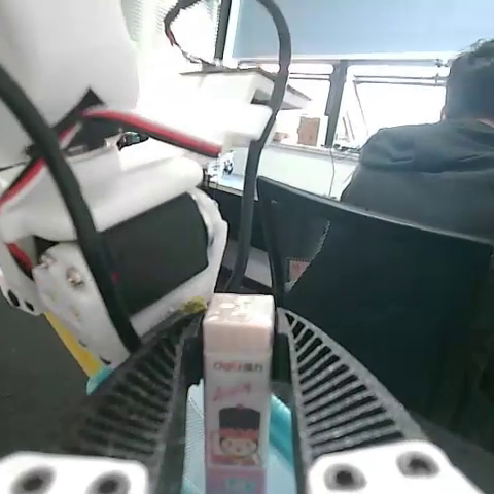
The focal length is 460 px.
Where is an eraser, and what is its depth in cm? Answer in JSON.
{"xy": [238, 407], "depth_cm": 13.0}
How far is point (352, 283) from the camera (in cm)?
76.1
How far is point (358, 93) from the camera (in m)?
2.777
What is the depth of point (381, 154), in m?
0.910
